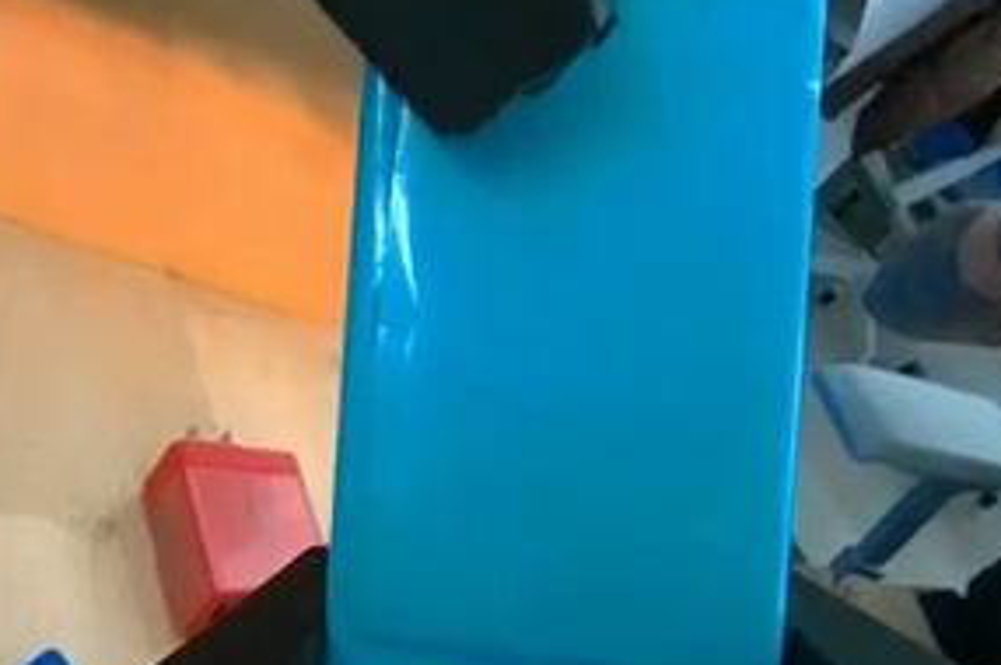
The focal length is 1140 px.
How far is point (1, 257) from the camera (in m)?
0.400
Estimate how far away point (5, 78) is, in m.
0.368
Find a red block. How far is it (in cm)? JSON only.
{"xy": [225, 495], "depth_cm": 34.6}
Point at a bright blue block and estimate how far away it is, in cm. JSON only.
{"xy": [586, 243], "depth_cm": 8.4}
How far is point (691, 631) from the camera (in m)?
0.084
